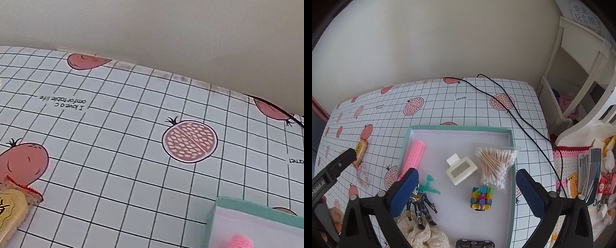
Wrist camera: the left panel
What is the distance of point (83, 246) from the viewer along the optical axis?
0.769 feet

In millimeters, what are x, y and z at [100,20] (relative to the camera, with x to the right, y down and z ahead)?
(-85, -167, 434)

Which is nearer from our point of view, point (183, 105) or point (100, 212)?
point (100, 212)

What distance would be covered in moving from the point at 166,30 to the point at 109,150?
217 millimetres

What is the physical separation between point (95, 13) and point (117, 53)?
0.08m

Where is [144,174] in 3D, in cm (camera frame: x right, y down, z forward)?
(-0.7, 4.9, 28.2)

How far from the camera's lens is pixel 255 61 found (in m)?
0.41

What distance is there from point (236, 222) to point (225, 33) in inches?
10.62

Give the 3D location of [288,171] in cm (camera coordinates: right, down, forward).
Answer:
(15.0, 4.8, 29.0)

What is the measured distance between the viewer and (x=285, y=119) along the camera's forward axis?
35.0 centimetres

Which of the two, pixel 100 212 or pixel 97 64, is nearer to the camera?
pixel 100 212

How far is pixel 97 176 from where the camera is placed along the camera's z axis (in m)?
0.28

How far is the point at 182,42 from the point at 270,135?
0.639 feet

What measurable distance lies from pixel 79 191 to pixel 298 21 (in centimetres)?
35.0

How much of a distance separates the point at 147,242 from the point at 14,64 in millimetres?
346

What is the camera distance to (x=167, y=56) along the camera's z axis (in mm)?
445

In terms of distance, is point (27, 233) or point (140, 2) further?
point (140, 2)

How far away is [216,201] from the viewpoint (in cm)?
25.8

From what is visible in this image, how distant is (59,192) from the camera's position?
10.47 inches

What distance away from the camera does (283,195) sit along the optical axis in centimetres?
27.1

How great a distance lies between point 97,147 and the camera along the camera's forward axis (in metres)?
0.30
